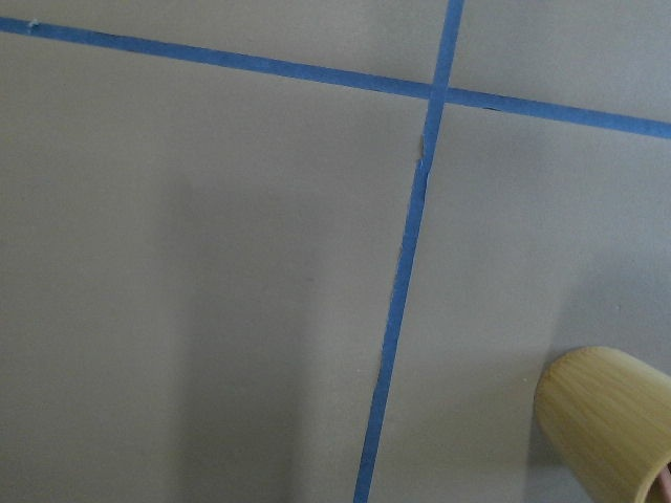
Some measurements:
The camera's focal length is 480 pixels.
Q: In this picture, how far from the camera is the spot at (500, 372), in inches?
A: roughly 13.0 inches
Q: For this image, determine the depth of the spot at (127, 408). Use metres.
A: roughly 0.348 metres
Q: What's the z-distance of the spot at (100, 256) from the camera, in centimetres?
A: roughly 34.3 centimetres
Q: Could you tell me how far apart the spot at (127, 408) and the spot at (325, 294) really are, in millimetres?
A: roughly 165 millimetres
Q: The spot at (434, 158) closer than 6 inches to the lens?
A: nope
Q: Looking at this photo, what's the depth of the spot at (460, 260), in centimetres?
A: roughly 32.9 centimetres
